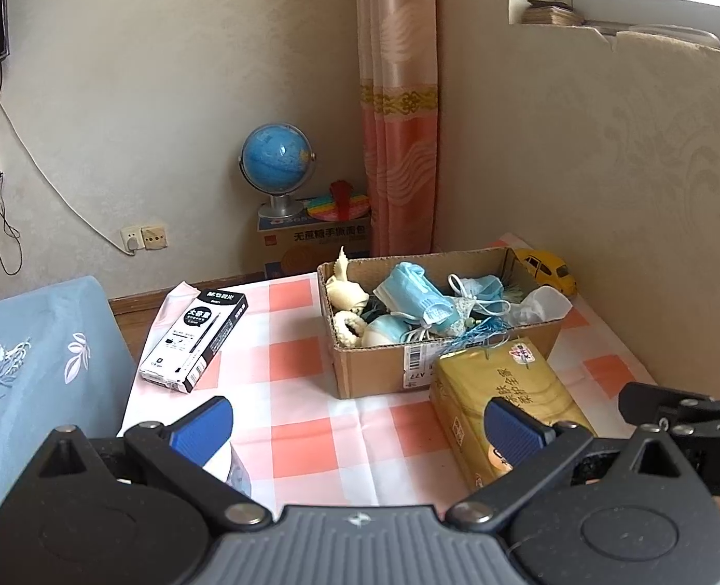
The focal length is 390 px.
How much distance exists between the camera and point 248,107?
108.2 centimetres

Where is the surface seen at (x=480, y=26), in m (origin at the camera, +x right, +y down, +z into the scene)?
(0.225, -0.504, 0.578)

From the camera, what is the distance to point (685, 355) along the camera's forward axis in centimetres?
30.0

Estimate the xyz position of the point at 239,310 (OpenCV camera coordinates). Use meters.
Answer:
(-0.148, 0.021, 0.463)

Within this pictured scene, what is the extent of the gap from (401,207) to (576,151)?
0.524m

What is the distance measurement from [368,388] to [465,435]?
4.27 inches

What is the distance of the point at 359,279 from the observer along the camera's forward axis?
43.4cm

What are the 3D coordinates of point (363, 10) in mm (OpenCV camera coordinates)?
(10, -672, 741)

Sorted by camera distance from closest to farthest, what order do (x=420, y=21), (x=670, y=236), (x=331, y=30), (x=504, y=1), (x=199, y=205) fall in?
(x=670, y=236) < (x=504, y=1) < (x=420, y=21) < (x=331, y=30) < (x=199, y=205)

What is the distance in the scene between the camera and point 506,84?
1.841 ft

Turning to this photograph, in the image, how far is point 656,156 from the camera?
0.307 metres

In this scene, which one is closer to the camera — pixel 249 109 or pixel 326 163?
pixel 249 109

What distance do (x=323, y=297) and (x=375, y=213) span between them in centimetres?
70.0

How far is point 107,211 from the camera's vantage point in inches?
44.57

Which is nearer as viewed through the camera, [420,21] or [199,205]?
[420,21]

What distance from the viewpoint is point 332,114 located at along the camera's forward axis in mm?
1156

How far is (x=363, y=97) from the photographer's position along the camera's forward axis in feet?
2.978

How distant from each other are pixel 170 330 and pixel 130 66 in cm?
101.4

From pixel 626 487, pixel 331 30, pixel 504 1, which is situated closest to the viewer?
pixel 626 487

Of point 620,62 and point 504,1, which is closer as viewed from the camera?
point 620,62

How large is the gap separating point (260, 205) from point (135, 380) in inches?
38.71

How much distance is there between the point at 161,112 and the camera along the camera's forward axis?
39.81 inches

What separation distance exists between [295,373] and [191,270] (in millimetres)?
1116
